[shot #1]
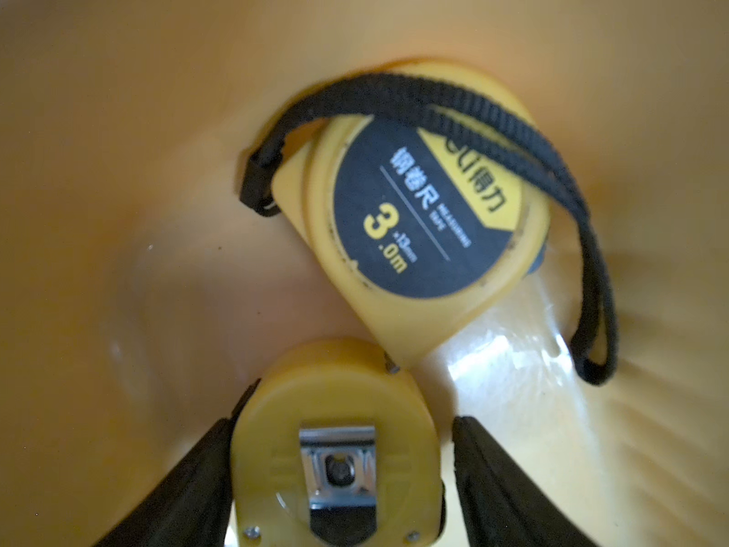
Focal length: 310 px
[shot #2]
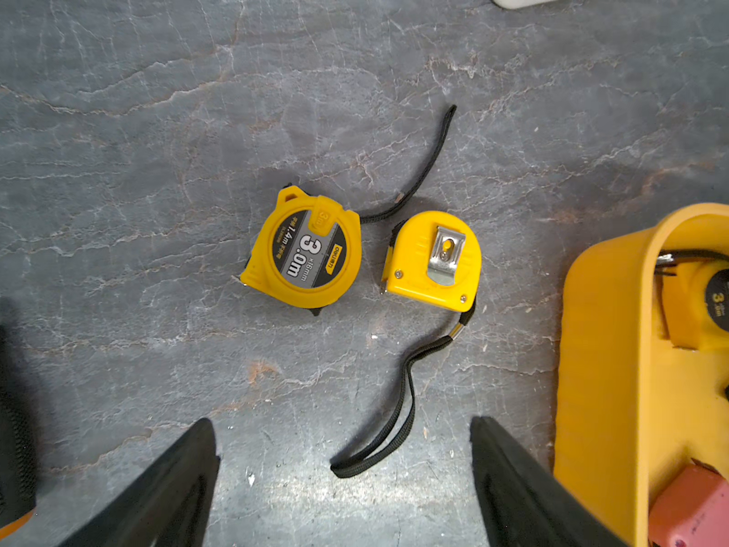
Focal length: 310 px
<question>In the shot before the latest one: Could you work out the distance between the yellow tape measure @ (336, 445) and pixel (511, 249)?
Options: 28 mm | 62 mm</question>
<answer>62 mm</answer>
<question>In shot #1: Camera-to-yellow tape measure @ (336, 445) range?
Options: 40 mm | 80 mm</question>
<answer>80 mm</answer>
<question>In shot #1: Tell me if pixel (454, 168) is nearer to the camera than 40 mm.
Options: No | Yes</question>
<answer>No</answer>
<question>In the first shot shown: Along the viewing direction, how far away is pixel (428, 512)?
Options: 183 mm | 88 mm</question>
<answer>88 mm</answer>
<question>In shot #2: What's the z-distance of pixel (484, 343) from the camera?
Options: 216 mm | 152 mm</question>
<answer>216 mm</answer>
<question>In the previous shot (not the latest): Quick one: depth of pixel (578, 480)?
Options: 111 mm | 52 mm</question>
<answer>111 mm</answer>
